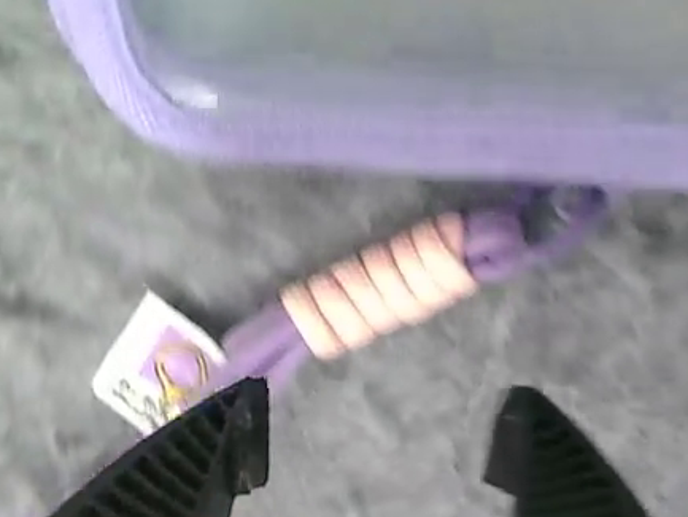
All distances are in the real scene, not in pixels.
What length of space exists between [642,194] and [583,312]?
0.088 feet

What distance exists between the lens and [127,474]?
102mm

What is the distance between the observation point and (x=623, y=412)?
16.2cm

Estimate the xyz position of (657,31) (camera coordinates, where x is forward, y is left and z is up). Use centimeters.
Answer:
(13.0, -5.4, 3.9)

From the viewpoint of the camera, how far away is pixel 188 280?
15.5 centimetres

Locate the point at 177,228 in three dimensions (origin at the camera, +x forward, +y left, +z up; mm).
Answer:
(150, 35, 6)

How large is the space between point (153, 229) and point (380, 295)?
1.96 inches

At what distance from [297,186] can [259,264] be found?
0.020 metres

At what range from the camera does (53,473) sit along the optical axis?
7.18 inches

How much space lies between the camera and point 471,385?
0.532 feet

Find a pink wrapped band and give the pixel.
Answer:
(385, 277)

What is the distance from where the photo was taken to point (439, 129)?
0.452 ft

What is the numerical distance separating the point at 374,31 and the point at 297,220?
4.0 cm

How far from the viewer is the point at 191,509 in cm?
9.7

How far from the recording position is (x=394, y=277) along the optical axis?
149 mm
